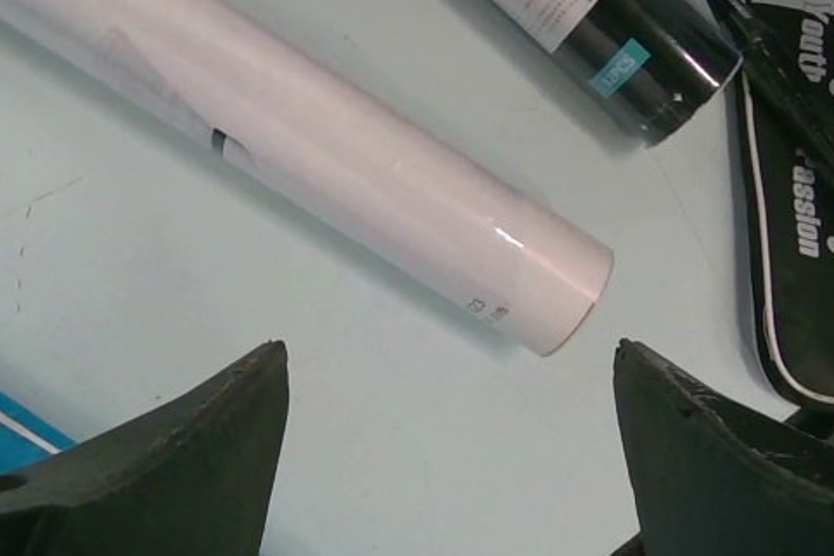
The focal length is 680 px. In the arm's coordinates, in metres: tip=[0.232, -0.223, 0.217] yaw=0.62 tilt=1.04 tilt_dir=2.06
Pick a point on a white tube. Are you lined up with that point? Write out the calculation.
White tube: pixel (284, 137)
Where the gripper would land if lowered straight down: (369, 368)
Offset right in the image ≈ -0.044 m
Offset up in the image ≈ 0.100 m
Image right, in the arm's axes = (cos(yaw), sin(yaw)) = (cos(0.62), sin(0.62)) = (0.814, 0.581)
Image up, in the arm's axes = (-sin(yaw), cos(yaw)) = (-0.581, 0.814)
Move = offset right × image right + offset up × image up = -0.044 × (0.814, 0.581) + 0.100 × (-0.581, 0.814) = (-0.094, 0.056) m
New position = tip + move = (0.232, -0.223) + (-0.094, 0.056) = (0.138, -0.167) m
Distance to move = √((-0.094)² + 0.056²) = 0.109 m
Lined up (within 0.02 m)? 0.109 ≥ 0.02, so no
